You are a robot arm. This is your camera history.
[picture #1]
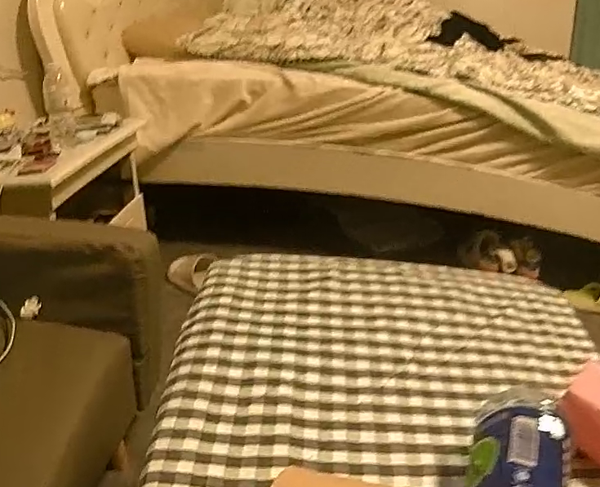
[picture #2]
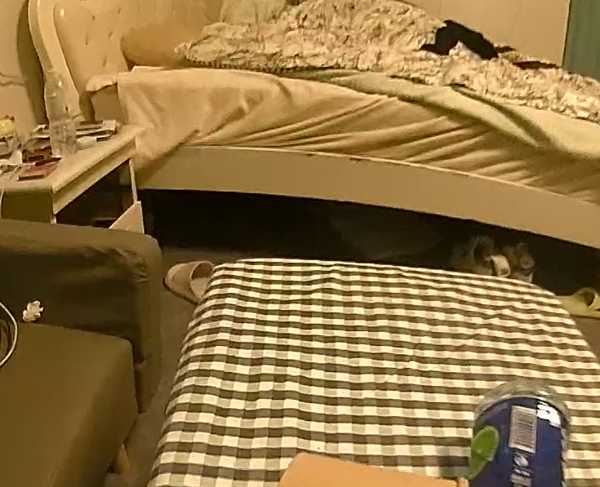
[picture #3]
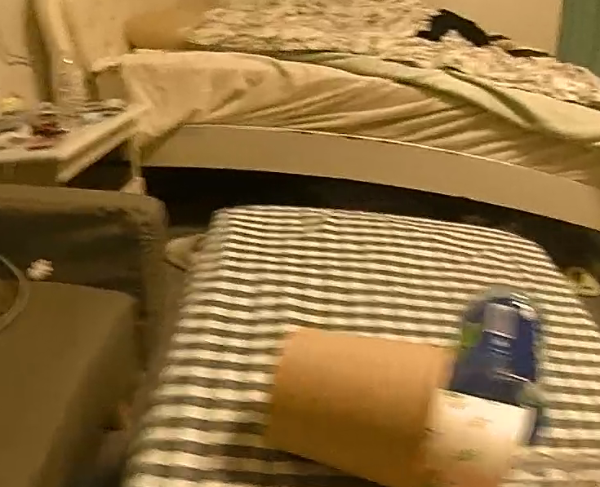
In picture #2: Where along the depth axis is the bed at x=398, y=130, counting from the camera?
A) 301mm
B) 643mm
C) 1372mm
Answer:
C
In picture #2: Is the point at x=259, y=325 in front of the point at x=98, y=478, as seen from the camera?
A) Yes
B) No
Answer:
A
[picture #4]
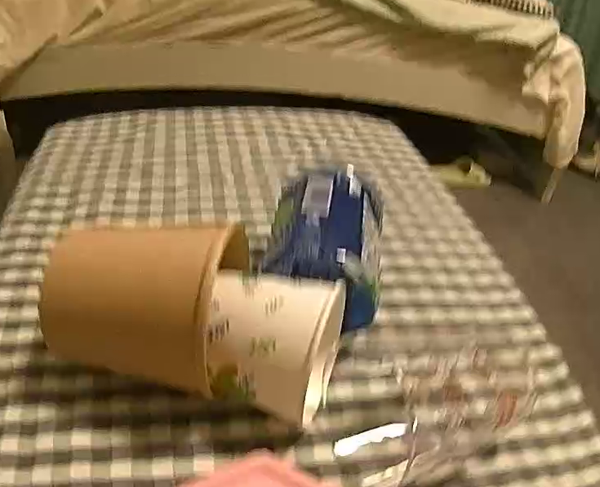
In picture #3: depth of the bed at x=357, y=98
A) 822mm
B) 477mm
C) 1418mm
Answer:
C
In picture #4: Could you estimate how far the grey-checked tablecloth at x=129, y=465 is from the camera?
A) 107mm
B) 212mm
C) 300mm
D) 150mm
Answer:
B
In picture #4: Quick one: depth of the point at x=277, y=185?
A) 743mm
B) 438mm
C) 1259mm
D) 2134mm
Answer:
B
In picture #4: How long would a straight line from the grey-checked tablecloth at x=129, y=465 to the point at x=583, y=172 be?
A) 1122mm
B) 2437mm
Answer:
B
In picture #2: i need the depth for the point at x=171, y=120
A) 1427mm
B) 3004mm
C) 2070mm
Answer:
A
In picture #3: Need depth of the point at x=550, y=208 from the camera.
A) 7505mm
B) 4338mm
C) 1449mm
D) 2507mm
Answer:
C
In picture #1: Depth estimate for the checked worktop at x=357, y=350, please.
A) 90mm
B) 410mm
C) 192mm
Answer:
B
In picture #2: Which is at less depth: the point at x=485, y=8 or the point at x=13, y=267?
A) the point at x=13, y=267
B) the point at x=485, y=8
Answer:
A
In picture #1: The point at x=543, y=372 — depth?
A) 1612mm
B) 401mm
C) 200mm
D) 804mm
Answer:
B
